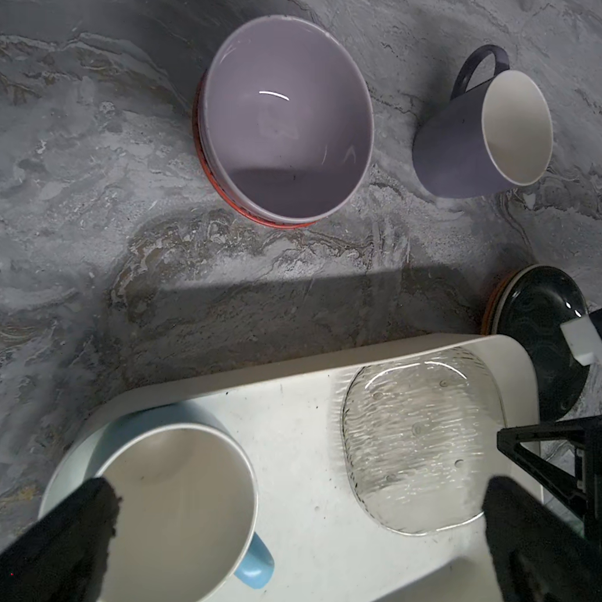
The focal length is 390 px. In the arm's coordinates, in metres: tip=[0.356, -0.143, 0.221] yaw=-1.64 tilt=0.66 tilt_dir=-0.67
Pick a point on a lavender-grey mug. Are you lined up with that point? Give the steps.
Lavender-grey mug: at (483, 146)
Spot straight below the gripper: (183, 375)
Offset right in the picture ≈ 0.213 m
Offset up in the picture ≈ 0.159 m
Picture right, in the arm's axes = (cos(yaw), sin(yaw)) = (cos(-1.64), sin(-1.64)) = (-0.069, -0.998)
Picture up, in the arm's axes = (-sin(yaw), cos(yaw)) = (0.998, -0.069)
Move = offset right × picture right + offset up × picture up = 0.213 × (-0.069, -0.998) + 0.159 × (0.998, -0.069) = (0.144, -0.224) m
Target = tip + move = (0.356, -0.143) + (0.144, -0.224) = (0.500, -0.367) m
Distance to move = √(0.144² + (-0.224)²) = 0.266 m
Lined up (within 0.02 m)? 0.266 ≥ 0.02, so no
